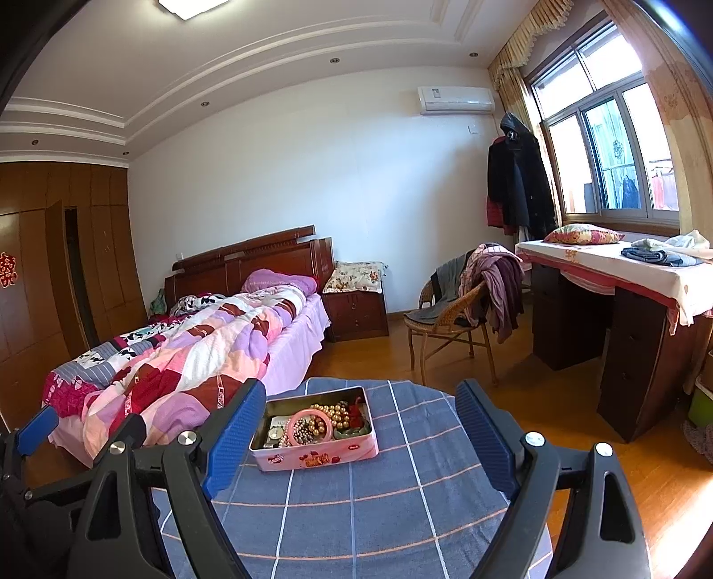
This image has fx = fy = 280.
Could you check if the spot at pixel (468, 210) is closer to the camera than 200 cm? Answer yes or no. no
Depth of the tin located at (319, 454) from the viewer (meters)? 0.362 m
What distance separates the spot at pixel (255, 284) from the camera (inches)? 88.3 in
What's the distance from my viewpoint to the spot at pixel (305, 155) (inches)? 94.4 in
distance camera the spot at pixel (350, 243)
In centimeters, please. 256.8 cm
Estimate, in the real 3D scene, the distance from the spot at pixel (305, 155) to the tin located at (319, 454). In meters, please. 2.712 m
